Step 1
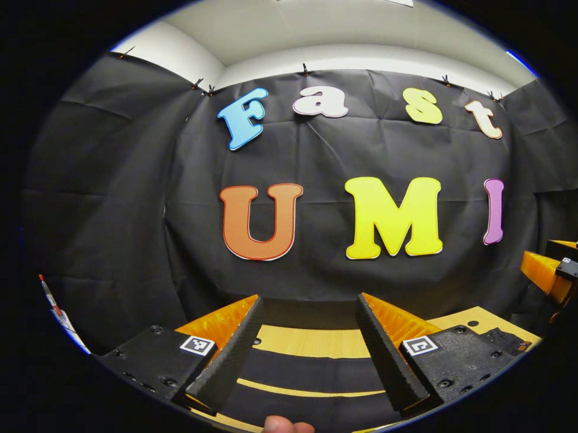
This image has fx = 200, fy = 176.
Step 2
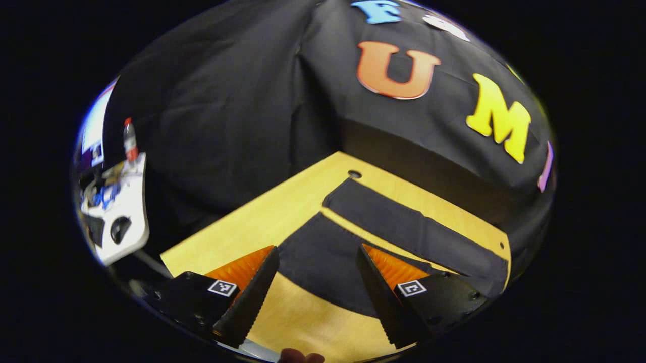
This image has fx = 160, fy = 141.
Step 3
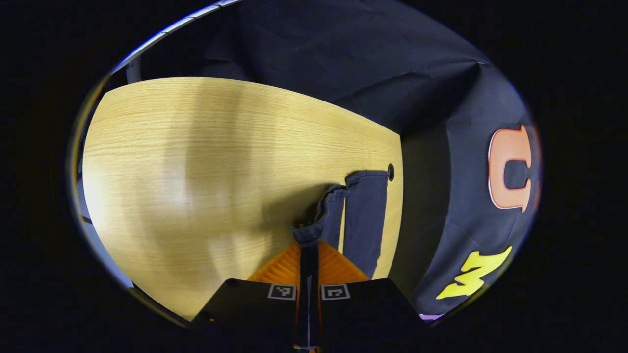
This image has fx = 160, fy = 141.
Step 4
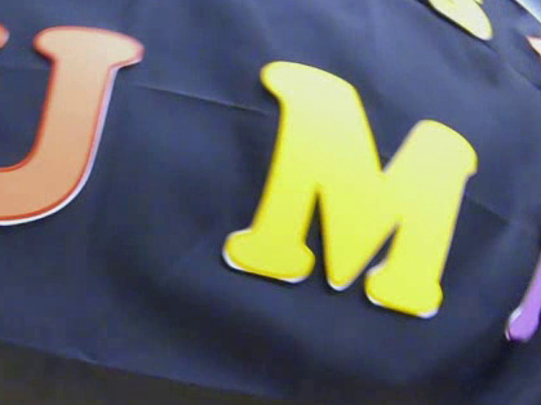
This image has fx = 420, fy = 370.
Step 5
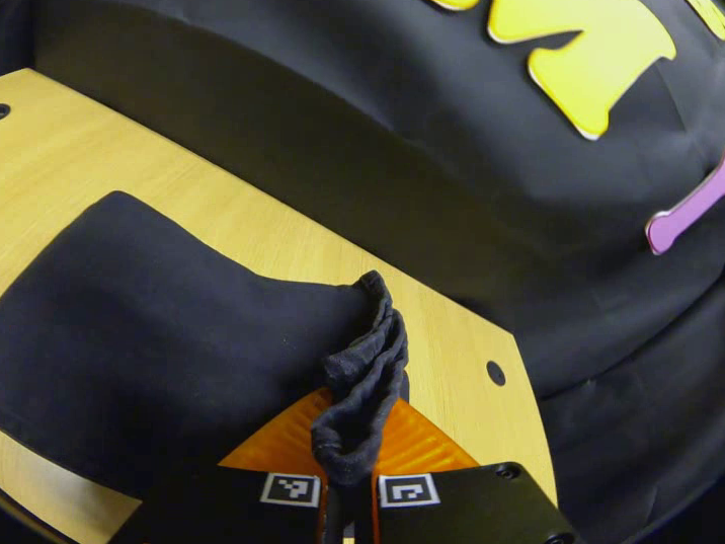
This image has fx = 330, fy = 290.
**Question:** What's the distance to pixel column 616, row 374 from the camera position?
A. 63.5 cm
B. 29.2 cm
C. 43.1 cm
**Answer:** A

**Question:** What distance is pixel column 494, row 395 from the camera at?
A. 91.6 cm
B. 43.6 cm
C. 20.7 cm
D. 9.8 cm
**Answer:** B

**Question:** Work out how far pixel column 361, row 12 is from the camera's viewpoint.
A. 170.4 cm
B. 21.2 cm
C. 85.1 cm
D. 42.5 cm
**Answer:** B

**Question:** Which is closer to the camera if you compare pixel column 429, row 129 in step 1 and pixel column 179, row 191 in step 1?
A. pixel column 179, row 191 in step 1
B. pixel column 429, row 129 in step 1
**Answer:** B

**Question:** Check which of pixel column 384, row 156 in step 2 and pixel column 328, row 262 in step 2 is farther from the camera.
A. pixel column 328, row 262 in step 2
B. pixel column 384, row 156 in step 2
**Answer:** B

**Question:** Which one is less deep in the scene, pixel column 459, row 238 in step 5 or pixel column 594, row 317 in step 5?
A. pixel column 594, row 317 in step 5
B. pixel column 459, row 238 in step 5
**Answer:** B

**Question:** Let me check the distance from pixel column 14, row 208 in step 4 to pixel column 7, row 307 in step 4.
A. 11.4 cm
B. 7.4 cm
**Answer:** B

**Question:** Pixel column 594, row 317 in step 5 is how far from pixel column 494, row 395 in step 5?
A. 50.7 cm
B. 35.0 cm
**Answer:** B

